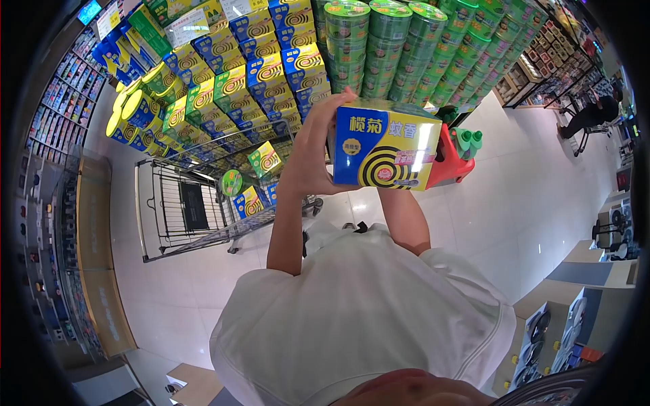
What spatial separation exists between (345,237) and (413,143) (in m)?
0.32

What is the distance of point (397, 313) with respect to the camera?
22.6cm

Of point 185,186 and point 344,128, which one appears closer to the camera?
point 344,128

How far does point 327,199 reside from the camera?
62.40 inches

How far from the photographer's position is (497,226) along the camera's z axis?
1.46 m

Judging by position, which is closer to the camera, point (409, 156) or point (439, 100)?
point (409, 156)

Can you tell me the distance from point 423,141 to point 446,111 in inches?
52.49

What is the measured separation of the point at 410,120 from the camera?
0.23 meters

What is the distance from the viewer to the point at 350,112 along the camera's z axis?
0.23m

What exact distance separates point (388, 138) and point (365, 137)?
0.092 ft

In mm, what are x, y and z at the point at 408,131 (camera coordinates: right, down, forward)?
(96, -77, 235)

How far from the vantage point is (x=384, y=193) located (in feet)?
1.37

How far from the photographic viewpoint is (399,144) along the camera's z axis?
0.25 meters

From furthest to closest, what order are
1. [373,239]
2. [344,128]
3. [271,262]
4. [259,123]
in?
[259,123], [373,239], [271,262], [344,128]

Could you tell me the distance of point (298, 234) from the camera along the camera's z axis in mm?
382

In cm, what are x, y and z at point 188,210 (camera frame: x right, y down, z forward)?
(-71.0, 8.0, 87.3)

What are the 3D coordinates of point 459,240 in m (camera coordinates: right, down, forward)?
(1.054, 0.376, 1.429)

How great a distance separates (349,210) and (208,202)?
987mm

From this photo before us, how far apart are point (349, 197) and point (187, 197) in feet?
3.67

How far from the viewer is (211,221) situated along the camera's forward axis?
100.3 centimetres

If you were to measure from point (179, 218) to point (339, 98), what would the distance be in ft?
3.17

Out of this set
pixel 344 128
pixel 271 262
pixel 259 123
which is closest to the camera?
pixel 344 128

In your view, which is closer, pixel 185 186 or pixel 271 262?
pixel 271 262
